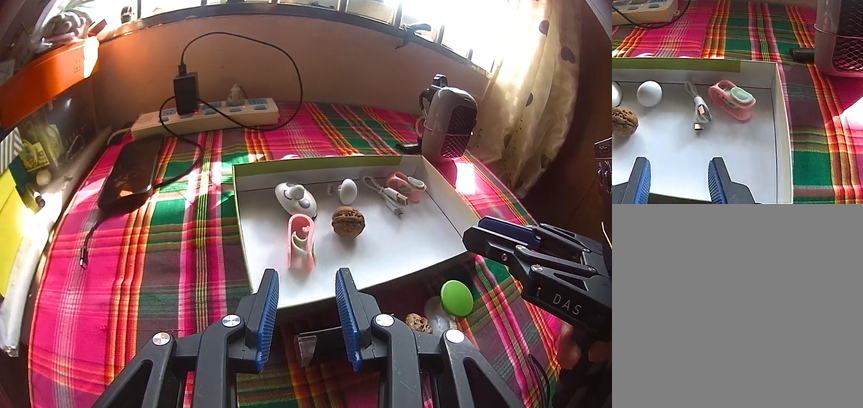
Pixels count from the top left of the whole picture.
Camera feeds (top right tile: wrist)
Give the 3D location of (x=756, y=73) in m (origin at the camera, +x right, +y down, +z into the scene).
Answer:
(0.021, -0.029, 0.248)

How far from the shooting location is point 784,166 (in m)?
0.177

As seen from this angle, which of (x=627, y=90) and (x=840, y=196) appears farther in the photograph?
(x=627, y=90)

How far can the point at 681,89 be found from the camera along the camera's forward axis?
0.832 feet

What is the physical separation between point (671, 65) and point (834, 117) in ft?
0.596

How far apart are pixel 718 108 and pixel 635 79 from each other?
0.336 ft

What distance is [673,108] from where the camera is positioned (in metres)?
0.233

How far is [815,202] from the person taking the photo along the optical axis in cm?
17.4

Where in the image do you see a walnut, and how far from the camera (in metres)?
(621, 119), 0.190 metres

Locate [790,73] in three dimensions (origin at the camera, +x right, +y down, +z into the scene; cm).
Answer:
(6.8, -3.5, 29.4)

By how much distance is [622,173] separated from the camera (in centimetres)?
17.7

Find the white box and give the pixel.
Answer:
(783, 139)

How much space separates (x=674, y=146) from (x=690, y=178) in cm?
3.5

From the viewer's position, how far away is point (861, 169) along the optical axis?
199 mm

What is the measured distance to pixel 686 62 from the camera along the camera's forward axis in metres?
0.241

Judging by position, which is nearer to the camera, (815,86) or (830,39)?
(830,39)

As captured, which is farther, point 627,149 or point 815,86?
point 815,86

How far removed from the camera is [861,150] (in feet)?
0.702

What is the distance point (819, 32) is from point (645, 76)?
0.209 meters
